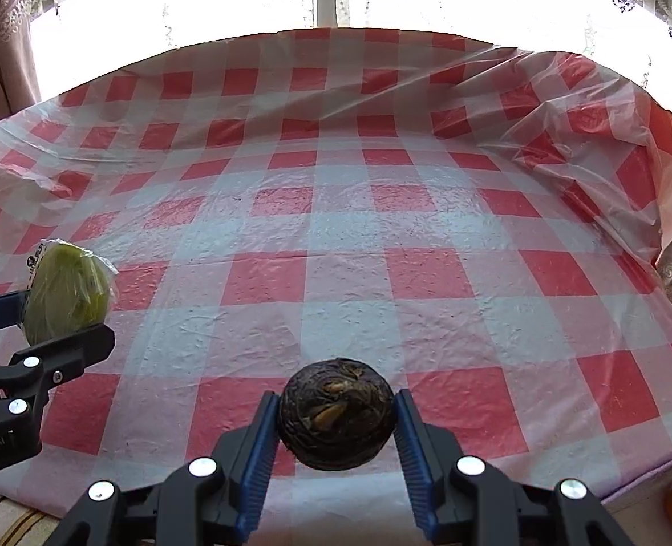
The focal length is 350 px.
1. which one is more distant the small dark brown ball-shaped fruit near [336, 421] or the surface at [446, 525]
Reply in plain English.
Between the surface at [446, 525] and the small dark brown ball-shaped fruit near [336, 421], the one that lies farther from the camera is the small dark brown ball-shaped fruit near [336, 421].
2. Is the surface at [304, 515] more in the foreground than the surface at [474, 68]? Write 1 for yes and 0 for no.
1
3. Tell which is farther away: the surface at [359, 403] or the surface at [585, 141]. Reply in plain English.
Of the surface at [359, 403] and the surface at [585, 141], the one farther from the camera is the surface at [585, 141].
4. At what distance from the camera does the surface at [274, 380] appear? Reply in plain English.
The range from the camera to the surface at [274, 380] is 18.1 cm.
5. Depth of the surface at [466, 29] from the viewer? Reply in plain English.
In camera coordinates, the surface at [466, 29] has a depth of 53.1 cm.
